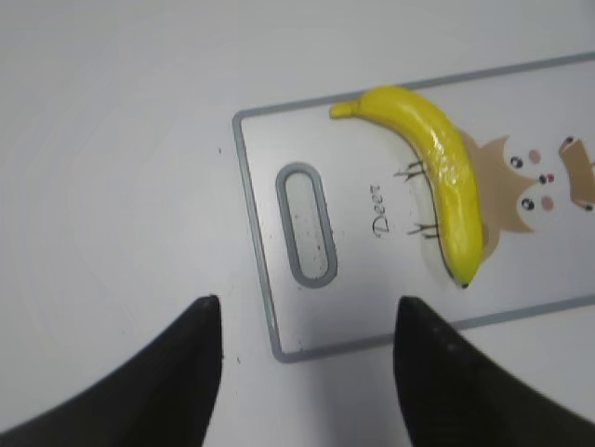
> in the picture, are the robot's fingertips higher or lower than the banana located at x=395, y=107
The robot's fingertips are lower in the picture.
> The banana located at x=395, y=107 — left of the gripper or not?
nope
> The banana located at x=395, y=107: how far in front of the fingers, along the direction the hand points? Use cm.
The banana located at x=395, y=107: 27.8 cm.
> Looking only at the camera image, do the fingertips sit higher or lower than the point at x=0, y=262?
The fingertips are lower in the camera image.
